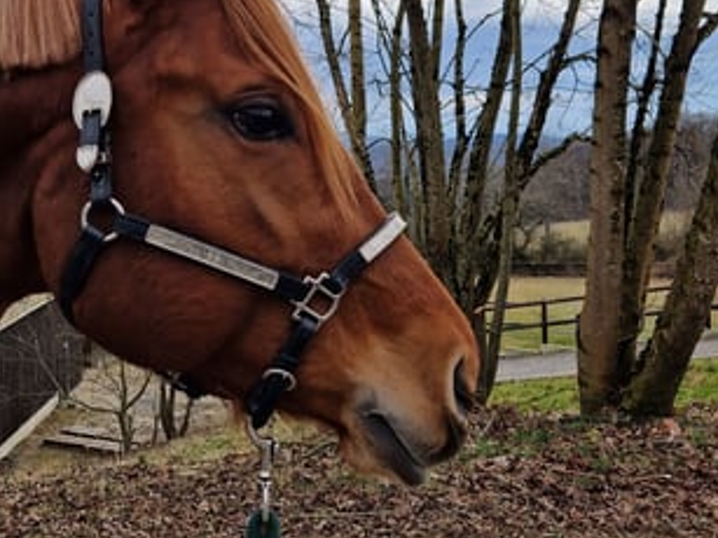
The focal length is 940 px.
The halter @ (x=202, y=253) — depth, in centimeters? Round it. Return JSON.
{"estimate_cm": 95}
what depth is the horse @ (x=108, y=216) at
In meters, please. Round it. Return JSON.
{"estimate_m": 0.94}
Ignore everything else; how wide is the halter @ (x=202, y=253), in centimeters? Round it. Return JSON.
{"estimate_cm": 35}
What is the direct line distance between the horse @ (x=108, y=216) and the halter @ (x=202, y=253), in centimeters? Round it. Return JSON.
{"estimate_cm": 10}
